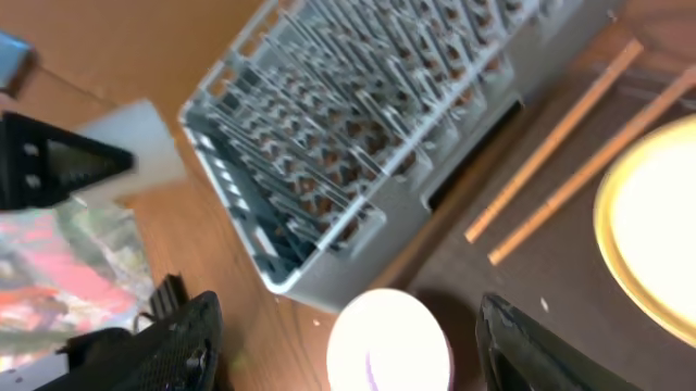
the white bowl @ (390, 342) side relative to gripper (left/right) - Right.
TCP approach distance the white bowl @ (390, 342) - 18.7 cm.
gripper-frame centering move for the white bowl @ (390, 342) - Right by 4.5 cm, then down by 21.1 cm.
